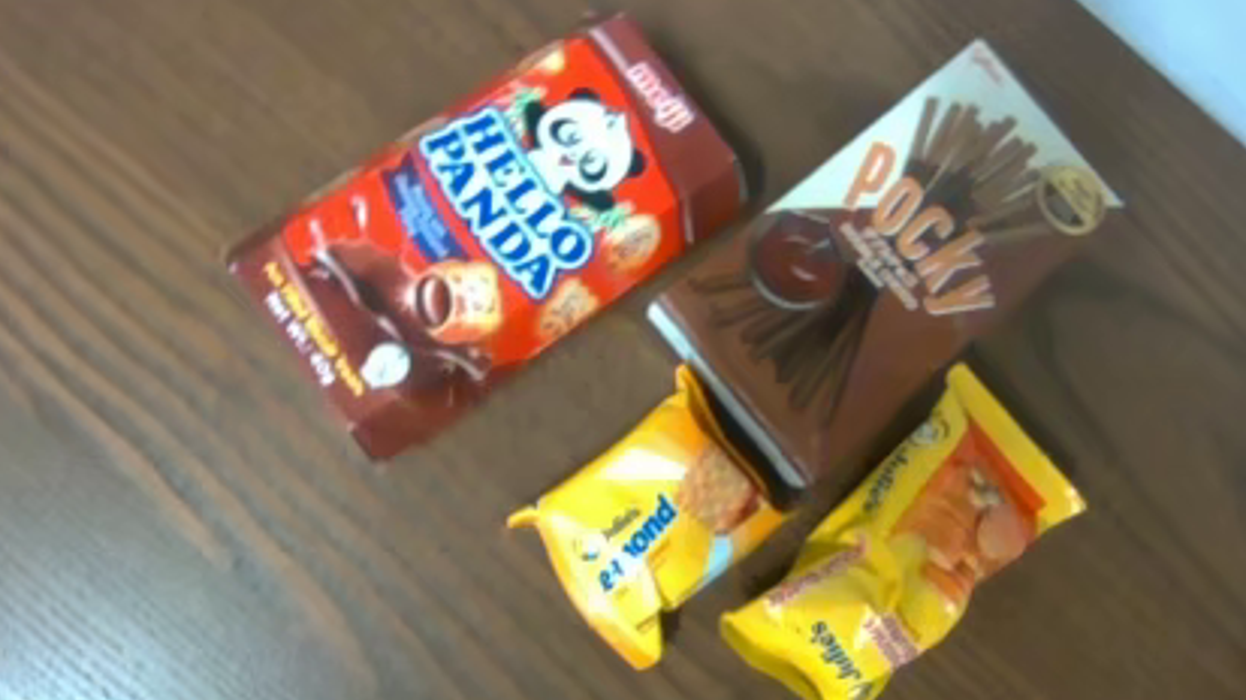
Prompt: Measure longest side of the Hello Panda box. In cm, please.
Response: I'd say 13.8 cm.

